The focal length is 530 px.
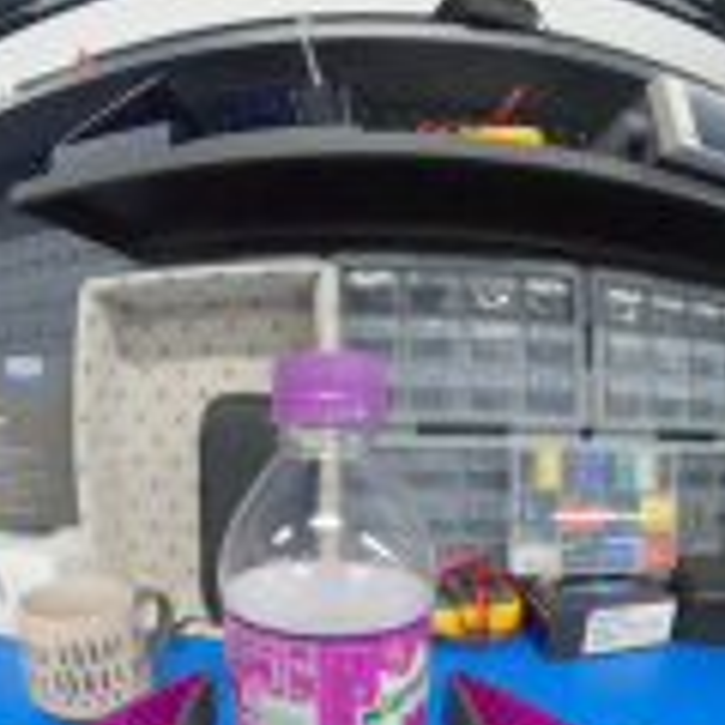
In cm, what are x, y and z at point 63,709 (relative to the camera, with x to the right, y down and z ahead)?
(-20.1, 22.3, 25.4)

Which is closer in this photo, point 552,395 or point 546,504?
point 546,504

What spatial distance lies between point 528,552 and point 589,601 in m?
0.079

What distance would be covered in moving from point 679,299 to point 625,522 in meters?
0.276

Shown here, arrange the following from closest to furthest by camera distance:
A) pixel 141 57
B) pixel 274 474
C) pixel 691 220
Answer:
pixel 274 474 → pixel 691 220 → pixel 141 57

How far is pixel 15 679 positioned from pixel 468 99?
852 mm

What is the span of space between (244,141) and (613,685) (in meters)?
0.549

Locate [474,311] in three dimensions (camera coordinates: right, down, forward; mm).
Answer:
(117, -57, 550)

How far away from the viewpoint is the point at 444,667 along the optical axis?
15.29 inches

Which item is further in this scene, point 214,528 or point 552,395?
point 552,395

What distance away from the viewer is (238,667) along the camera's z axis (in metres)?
0.116

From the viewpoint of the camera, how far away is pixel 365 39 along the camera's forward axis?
1.761ft

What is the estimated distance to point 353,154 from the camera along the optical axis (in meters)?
0.425

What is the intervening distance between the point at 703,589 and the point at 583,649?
13.6 centimetres

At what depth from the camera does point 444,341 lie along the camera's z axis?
548 millimetres

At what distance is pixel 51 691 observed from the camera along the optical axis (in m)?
0.255

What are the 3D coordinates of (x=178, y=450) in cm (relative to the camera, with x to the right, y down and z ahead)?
(-19.2, 8.7, 52.4)

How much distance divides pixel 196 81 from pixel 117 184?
0.262 meters

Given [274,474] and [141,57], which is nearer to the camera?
[274,474]

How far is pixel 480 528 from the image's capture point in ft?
1.748

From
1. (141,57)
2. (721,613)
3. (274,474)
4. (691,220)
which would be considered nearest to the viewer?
(274,474)

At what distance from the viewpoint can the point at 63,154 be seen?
0.483m

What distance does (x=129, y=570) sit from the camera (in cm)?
50.9
